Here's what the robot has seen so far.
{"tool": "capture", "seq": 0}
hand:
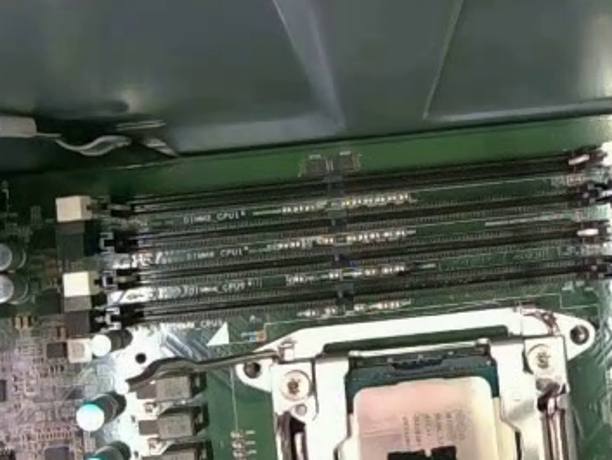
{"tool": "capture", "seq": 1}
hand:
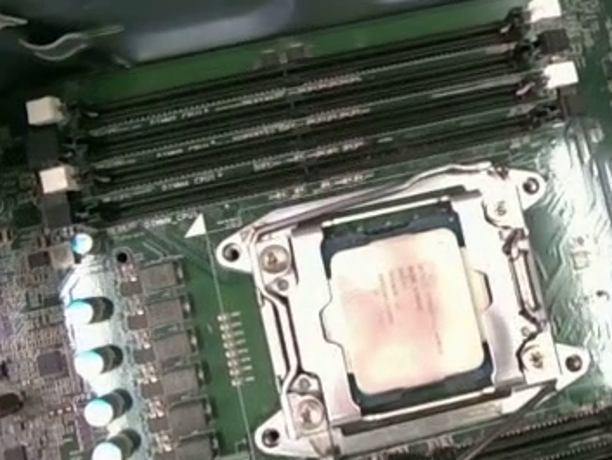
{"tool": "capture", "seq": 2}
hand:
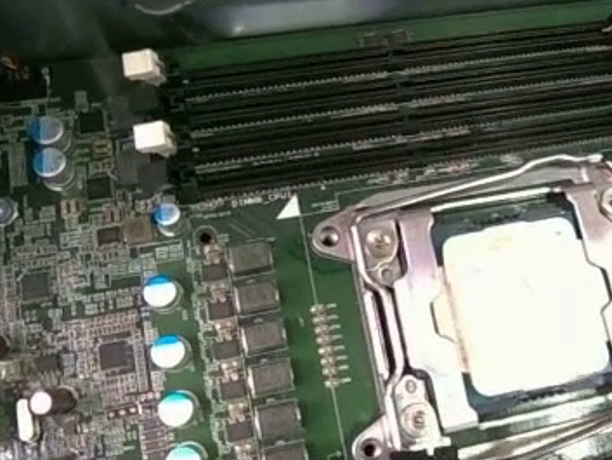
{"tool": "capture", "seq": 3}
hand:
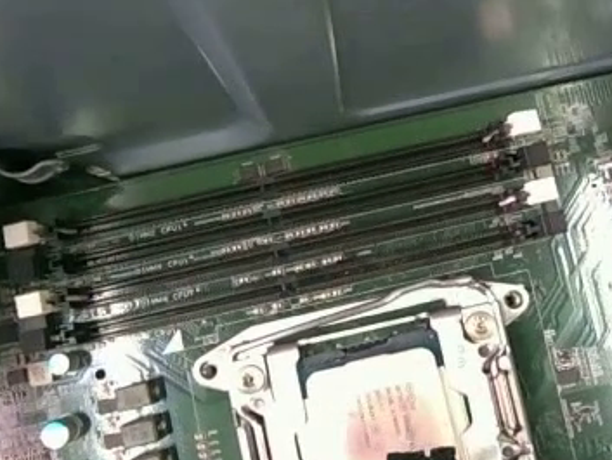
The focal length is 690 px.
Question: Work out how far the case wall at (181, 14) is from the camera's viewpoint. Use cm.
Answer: about 12.7 centimetres

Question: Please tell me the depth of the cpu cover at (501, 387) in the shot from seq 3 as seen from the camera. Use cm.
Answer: about 19.7 centimetres

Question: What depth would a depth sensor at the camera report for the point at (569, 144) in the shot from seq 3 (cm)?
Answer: about 20.9 centimetres

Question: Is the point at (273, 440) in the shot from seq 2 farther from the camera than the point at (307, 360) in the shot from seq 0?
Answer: no

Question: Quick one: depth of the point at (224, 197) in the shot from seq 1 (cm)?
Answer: about 21.3 centimetres

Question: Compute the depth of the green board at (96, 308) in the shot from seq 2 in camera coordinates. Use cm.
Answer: about 18.1 centimetres

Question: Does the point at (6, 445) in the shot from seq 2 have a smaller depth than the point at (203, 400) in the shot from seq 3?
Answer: yes

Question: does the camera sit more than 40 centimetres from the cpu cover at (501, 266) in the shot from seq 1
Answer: no

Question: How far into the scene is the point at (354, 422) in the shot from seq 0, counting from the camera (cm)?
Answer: about 19.1 centimetres

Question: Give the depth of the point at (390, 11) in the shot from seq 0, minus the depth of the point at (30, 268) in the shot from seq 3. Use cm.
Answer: -9.9 centimetres

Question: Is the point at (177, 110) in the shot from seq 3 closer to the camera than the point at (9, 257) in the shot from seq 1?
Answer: yes

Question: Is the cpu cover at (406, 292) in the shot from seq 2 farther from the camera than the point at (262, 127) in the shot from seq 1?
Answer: no

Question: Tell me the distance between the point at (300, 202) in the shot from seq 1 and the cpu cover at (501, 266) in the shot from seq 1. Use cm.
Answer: about 6.4 centimetres

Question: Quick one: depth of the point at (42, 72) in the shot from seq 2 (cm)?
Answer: about 19.6 centimetres

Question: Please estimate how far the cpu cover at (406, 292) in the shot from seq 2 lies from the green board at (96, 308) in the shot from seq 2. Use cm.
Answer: about 7.9 centimetres

